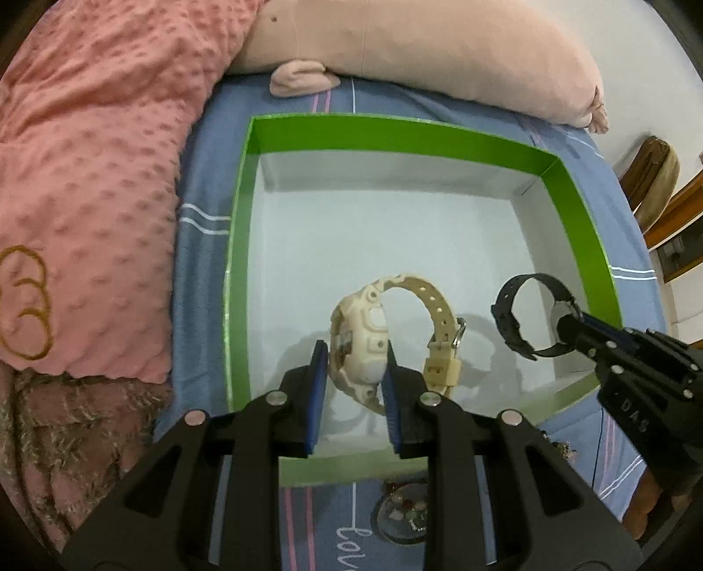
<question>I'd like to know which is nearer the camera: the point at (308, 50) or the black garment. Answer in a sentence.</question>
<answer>I don't see the black garment anywhere in the frame.</answer>
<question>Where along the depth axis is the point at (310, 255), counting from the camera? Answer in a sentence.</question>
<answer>The depth of the point at (310, 255) is 19.6 cm.</answer>
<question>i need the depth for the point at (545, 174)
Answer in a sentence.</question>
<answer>The depth at the point at (545, 174) is 20.9 cm.</answer>
